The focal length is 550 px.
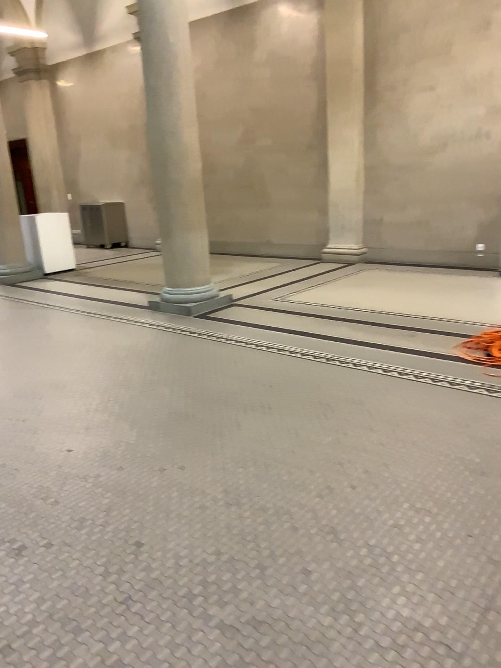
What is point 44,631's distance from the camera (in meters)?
1.92

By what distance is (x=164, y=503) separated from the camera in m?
2.63

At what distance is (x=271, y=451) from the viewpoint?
307 cm

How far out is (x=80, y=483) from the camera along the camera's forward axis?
9.34 feet

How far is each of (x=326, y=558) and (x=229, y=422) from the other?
1.36m

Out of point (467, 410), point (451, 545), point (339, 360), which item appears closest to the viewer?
point (451, 545)

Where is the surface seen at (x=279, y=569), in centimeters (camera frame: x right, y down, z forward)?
(12, 94, 216)

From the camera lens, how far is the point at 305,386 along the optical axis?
13.1 feet

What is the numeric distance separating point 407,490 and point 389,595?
2.32 ft

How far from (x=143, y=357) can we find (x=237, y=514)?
2.49m

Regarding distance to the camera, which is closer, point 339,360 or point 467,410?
point 467,410

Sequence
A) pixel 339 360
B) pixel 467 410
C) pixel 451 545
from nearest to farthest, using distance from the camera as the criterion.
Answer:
pixel 451 545 → pixel 467 410 → pixel 339 360

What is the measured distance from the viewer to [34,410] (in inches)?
150

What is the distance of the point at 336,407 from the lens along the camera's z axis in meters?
3.61

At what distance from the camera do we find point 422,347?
181 inches

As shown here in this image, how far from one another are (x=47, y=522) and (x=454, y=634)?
1754mm

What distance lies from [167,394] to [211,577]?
194 centimetres

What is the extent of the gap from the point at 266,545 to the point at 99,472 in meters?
1.08

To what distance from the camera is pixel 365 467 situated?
286cm

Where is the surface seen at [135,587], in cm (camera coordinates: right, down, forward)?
(-43, 99, 210)

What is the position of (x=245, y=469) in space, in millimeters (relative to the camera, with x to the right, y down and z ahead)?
(-21, 747, 2896)
